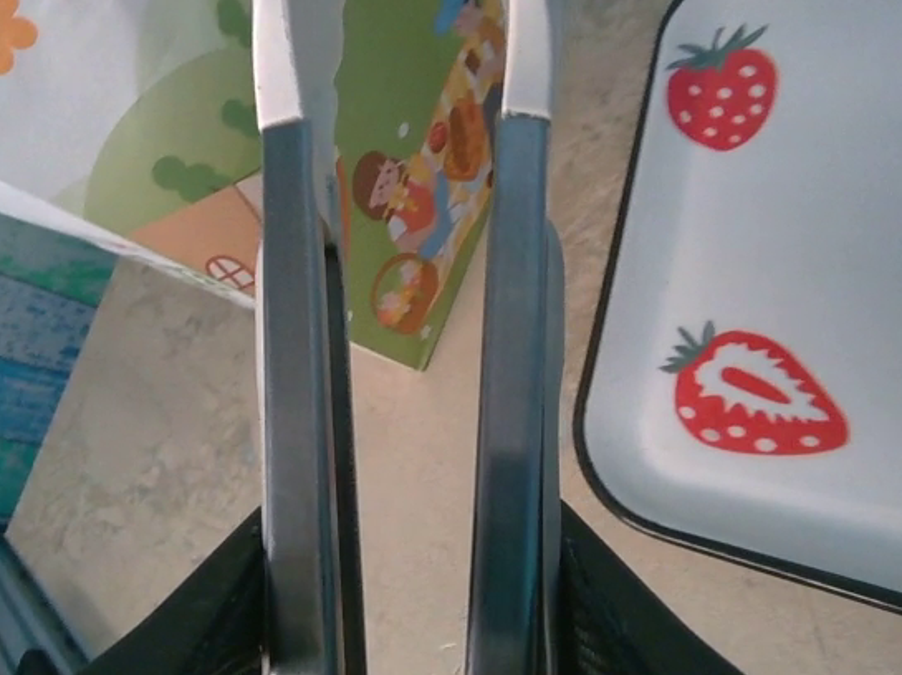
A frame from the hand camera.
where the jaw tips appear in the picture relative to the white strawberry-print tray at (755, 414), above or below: below
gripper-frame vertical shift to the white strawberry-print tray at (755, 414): down by 7.0 centimeters
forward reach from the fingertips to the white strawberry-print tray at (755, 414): 12.4 centimeters
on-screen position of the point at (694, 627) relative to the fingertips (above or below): below
